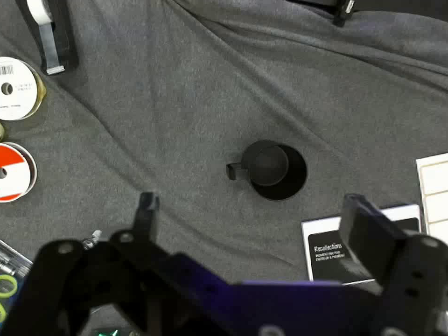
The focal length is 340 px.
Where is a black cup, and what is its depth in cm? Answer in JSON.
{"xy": [272, 166], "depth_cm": 56.6}
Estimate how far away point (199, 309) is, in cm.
7.9
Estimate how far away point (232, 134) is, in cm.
57.7
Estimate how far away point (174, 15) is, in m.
0.55
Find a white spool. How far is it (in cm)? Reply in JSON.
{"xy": [3, 164], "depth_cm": 56.5}
